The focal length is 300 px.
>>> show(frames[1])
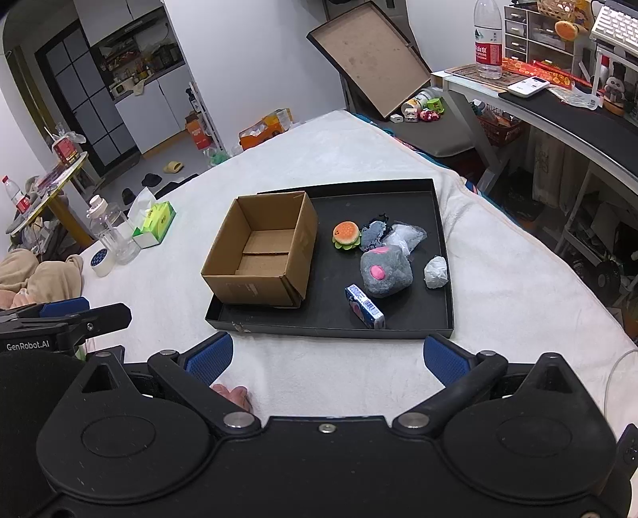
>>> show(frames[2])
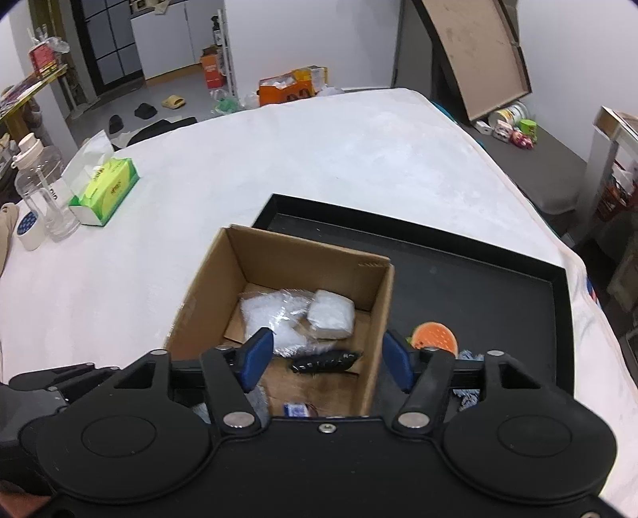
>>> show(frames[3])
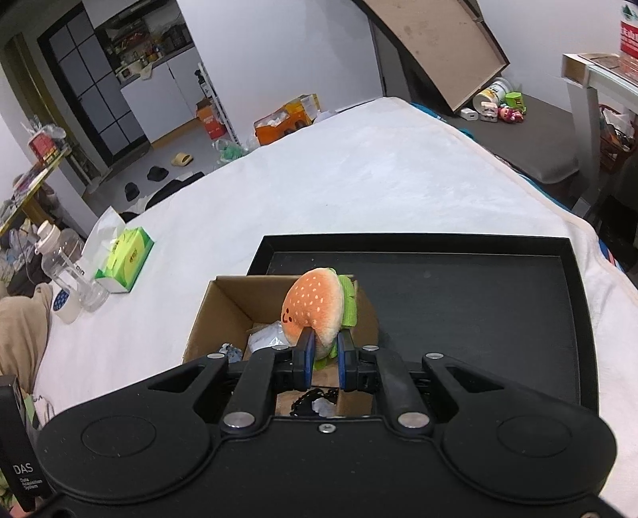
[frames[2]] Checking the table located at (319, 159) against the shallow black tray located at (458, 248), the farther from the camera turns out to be the table.
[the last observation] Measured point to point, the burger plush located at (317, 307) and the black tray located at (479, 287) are 0.251 m apart.
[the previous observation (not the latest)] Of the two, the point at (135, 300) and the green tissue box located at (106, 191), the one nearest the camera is the point at (135, 300).
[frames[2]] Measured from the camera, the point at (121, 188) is 0.446 m away.
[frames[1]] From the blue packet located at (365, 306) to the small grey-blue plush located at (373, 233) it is 0.159 m.
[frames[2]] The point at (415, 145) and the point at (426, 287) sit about 0.309 m from each other.
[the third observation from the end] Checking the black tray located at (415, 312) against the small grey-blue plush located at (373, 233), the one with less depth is the black tray.
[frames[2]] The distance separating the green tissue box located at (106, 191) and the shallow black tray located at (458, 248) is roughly 0.568 m.
